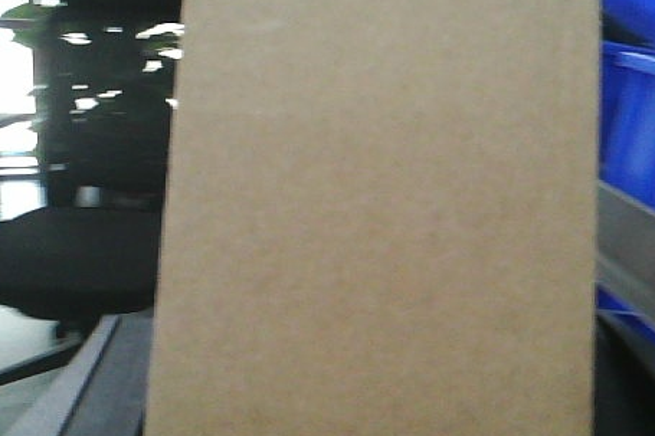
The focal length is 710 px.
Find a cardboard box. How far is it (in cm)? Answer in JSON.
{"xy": [373, 205], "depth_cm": 8.4}
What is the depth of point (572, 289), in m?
0.080
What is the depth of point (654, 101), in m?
0.822
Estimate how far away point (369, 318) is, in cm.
8.3
